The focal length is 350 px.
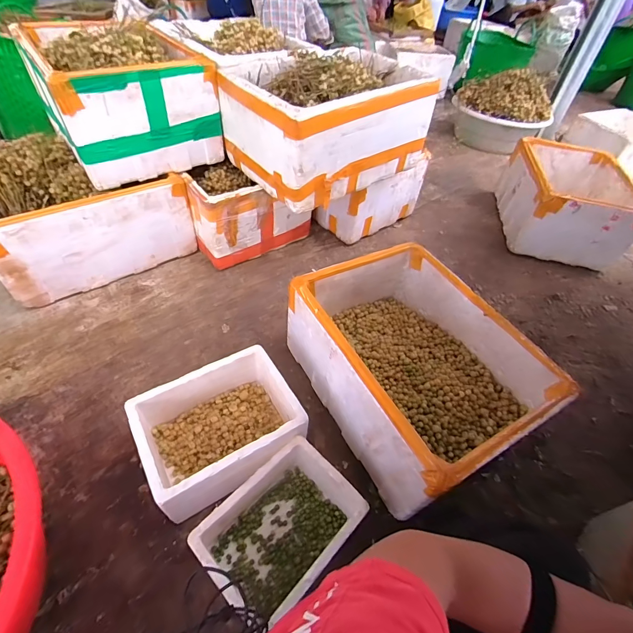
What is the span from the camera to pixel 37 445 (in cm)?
83.6

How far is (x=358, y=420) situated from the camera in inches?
31.61

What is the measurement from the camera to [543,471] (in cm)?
92.5

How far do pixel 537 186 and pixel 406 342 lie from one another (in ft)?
3.180

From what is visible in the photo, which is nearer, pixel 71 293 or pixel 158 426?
pixel 158 426

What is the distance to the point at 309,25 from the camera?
2002 millimetres

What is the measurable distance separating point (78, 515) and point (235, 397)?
41.0 cm

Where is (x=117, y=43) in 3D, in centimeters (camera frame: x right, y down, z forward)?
(-57.2, -78.5, 100.8)

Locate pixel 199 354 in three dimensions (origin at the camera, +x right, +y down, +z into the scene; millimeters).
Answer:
(-355, 115, 1059)

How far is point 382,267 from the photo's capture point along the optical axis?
3.357 ft

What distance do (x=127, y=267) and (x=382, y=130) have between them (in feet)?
3.062

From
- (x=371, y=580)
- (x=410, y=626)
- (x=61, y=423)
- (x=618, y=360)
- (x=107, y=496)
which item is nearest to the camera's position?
(x=410, y=626)

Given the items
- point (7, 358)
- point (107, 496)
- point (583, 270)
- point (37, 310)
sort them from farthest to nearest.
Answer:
point (583, 270), point (37, 310), point (7, 358), point (107, 496)

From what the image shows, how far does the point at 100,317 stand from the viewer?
43.34 inches

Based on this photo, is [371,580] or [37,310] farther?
[37,310]

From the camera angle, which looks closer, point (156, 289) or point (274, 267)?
point (156, 289)

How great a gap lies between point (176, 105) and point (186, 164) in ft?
0.571

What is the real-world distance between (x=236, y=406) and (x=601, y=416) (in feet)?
3.500

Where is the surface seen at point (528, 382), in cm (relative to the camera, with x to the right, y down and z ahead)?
(52.7, 16.5, 87.1)

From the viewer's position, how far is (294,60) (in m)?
1.110

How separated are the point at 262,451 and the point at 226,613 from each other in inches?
11.17

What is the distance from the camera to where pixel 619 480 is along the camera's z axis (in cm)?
95.5

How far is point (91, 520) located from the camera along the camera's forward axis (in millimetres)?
761
